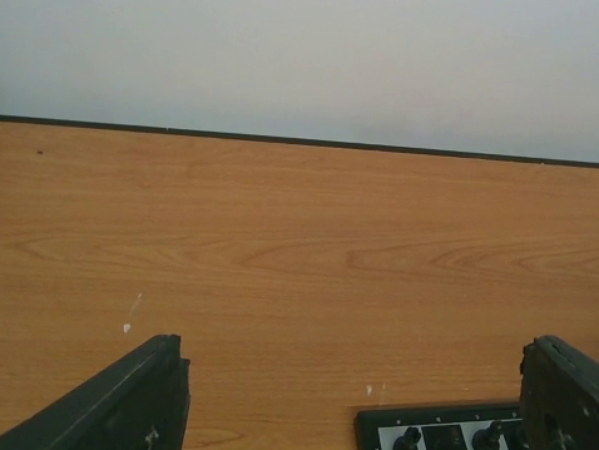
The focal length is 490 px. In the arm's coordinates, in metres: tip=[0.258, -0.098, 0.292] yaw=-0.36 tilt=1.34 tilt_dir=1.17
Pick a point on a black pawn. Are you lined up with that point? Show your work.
Black pawn: pixel (405, 448)
Spot straight below the gripper: below the image
Gap right in the image ≈ 0.081 m
Gap up in the image ≈ 0.106 m
Image right, in the arm's axes = (cos(yaw), sin(yaw)) = (cos(-0.36), sin(-0.36)) = (0.936, -0.352)
Image up, in the arm's axes = (-sin(yaw), cos(yaw)) = (0.352, 0.936)
Move = gap right × image right + gap up × image up = 0.081 × (0.936, -0.352) + 0.106 × (0.352, 0.936) = (0.113, 0.071) m
Target = tip + move = (0.258, -0.098) + (0.113, 0.071) = (0.371, -0.027) m
Length of the move = √(0.113² + 0.071²) = 0.133 m
Lined up (within 0.02 m)? 0.133 ≥ 0.02, so no
